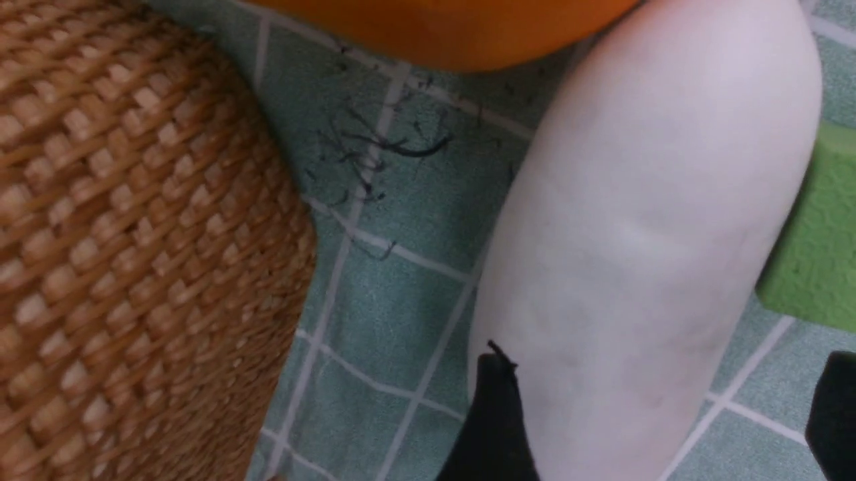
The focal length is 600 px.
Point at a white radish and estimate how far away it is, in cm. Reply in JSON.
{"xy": [642, 234], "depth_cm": 11.3}
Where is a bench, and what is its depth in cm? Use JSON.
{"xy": [401, 294], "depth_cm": 19.3}
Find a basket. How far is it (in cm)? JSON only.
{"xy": [134, 234], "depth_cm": 12.7}
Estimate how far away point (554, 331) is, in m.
0.124
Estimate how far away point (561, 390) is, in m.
0.126
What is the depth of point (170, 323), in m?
0.131
